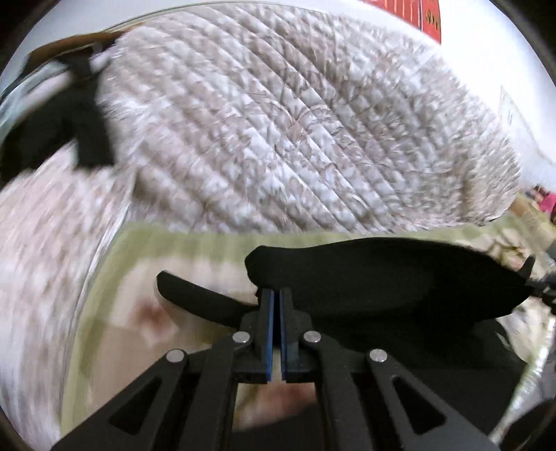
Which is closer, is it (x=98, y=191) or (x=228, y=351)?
(x=228, y=351)

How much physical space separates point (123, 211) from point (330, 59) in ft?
1.453

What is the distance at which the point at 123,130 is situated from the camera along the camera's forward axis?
25.2cm

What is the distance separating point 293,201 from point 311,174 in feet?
0.196

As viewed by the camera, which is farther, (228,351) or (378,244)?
(378,244)

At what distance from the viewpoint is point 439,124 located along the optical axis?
0.983 feet

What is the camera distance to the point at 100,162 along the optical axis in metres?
0.253

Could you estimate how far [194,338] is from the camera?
0.671 feet

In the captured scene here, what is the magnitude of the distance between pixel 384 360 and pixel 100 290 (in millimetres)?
300

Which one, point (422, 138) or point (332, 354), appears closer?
point (332, 354)

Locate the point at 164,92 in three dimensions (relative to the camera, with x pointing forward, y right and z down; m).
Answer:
(0.262, -0.187, -0.246)

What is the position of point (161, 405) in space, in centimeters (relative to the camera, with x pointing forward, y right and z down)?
(4.0, -3.2, 4.8)

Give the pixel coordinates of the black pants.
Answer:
[389,281]

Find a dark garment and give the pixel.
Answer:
(70,118)

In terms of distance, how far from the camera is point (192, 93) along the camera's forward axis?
276mm

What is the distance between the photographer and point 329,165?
0.374 meters

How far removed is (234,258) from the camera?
1.054 feet

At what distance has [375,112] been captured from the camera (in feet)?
1.054

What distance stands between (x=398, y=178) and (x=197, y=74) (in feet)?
1.420
